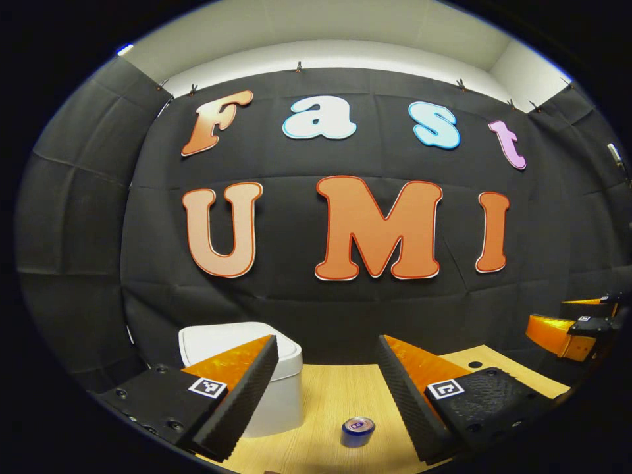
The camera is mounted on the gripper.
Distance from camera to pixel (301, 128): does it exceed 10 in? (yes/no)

Yes

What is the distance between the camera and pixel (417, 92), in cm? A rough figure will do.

Roughly 57 cm

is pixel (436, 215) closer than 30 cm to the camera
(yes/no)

No

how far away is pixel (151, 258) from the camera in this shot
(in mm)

Roughly 608 mm

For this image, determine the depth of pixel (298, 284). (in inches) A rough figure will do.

Roughly 23 in

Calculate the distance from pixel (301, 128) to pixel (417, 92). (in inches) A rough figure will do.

Roughly 20 in

